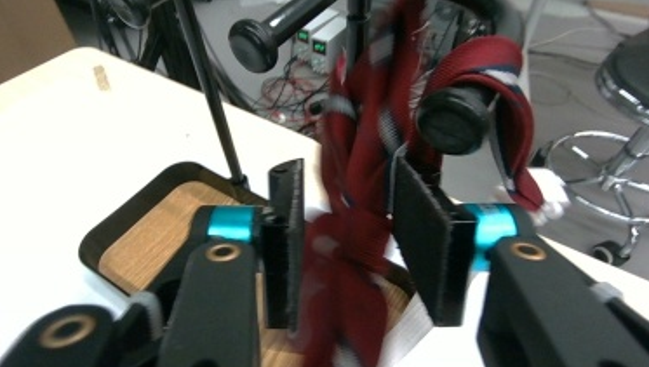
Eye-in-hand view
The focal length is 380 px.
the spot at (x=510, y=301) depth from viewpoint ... 2.6 in
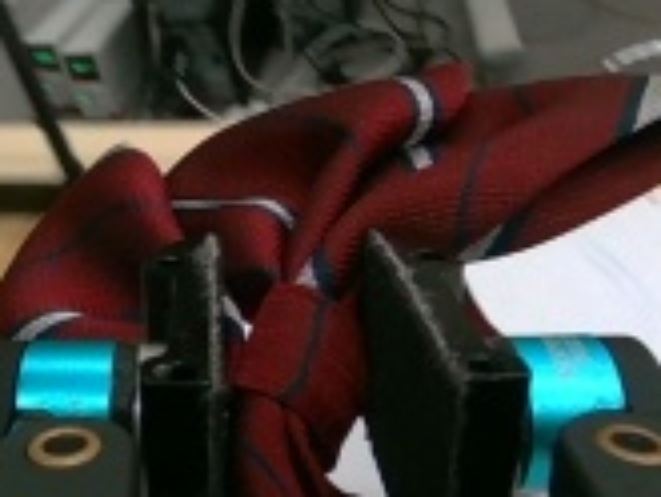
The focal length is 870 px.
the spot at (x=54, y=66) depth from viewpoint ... 65.0 in
